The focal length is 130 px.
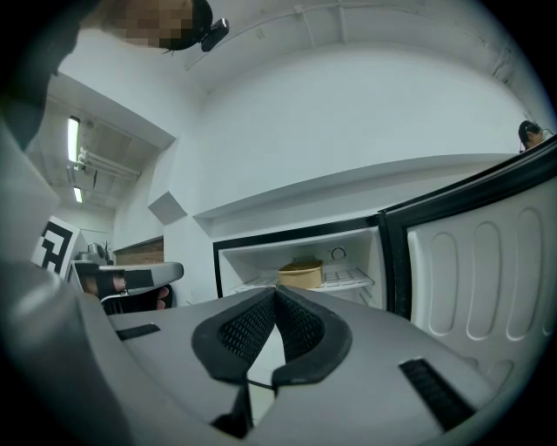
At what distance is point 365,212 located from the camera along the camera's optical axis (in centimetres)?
60.2

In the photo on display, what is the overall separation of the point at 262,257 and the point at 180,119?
136.5 centimetres

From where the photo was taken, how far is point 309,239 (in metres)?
0.260

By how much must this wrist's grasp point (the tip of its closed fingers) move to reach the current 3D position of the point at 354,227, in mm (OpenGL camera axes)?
(152, 39, -125)

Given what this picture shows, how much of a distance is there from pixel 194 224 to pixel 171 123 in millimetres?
889

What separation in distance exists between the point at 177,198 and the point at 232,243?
0.689 meters

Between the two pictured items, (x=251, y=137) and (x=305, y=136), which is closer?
(x=305, y=136)

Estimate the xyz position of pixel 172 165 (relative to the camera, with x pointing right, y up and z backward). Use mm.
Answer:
(-714, 367, -706)

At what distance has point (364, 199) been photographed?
61.4 centimetres

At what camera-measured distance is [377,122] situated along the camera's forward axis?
481mm

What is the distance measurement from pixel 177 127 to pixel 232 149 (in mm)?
653

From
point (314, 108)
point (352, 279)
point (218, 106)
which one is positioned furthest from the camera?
point (218, 106)

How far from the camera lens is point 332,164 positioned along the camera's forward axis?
53.3 centimetres

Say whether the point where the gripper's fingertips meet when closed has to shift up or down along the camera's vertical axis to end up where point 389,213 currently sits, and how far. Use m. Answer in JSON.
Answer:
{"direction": "up", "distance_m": 0.063}

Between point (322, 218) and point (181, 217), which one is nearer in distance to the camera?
point (322, 218)

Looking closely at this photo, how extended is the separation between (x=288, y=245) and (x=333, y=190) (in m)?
0.526

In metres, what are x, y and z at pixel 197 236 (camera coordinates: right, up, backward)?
(-0.547, -0.108, -0.805)

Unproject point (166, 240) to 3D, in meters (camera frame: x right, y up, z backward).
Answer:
(-0.877, -0.159, -0.839)

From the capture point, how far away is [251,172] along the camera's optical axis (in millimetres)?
672

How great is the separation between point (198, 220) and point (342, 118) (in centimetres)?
107.9

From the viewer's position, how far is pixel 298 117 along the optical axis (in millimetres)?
635

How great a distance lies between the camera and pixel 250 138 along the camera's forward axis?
72.3 centimetres

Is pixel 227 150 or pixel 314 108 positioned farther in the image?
pixel 227 150

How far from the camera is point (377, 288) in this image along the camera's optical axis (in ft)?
0.681

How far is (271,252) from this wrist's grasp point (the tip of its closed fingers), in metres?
0.389

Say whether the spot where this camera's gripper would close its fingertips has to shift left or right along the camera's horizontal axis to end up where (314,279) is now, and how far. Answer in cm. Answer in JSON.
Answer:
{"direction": "right", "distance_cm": 9.1}

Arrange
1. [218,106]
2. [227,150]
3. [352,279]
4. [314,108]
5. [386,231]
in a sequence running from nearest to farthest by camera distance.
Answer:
[386,231] → [352,279] → [314,108] → [227,150] → [218,106]
